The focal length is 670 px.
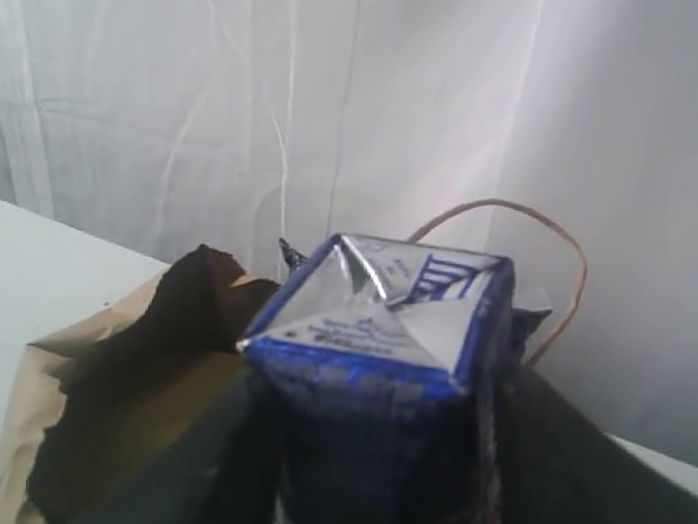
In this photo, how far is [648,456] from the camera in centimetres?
54.0

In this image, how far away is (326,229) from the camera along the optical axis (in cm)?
67.5

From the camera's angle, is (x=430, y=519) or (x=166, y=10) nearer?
(x=430, y=519)

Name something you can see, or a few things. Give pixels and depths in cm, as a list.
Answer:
- bag (88,390): 22.3 cm
- blue packet (375,350): 10.3 cm

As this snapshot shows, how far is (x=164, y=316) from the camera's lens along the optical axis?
25.7 cm

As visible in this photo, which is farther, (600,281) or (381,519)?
(600,281)

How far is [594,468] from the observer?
0.081m

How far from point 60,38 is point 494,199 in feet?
1.531

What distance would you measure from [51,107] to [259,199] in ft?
0.854

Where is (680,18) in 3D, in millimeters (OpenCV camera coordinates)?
(230, -169, 459)

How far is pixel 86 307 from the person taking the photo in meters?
0.601

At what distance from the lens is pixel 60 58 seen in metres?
0.706

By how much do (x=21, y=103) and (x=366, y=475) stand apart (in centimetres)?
77.8

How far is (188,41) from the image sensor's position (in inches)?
24.83

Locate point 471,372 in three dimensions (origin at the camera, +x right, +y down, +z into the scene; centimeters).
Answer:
(1.8, 1.6, 9.9)

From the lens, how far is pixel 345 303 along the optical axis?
114 mm

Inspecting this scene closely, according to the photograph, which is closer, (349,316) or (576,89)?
(349,316)

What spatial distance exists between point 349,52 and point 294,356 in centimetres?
50.6
